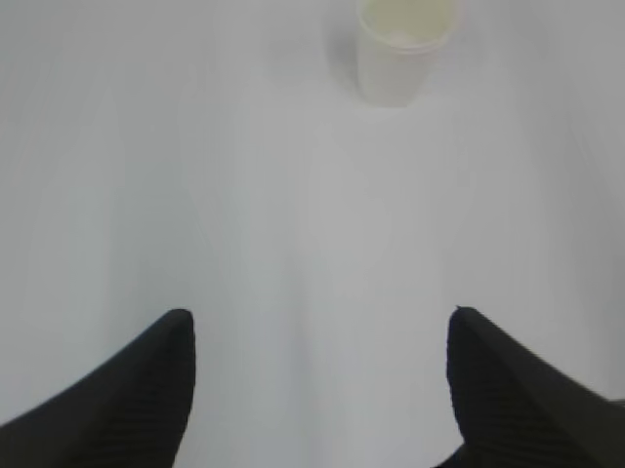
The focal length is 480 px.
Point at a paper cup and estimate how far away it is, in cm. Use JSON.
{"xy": [399, 51], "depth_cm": 32.9}
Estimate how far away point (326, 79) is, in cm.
41.6
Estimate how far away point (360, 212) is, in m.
0.374
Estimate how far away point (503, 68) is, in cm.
41.8
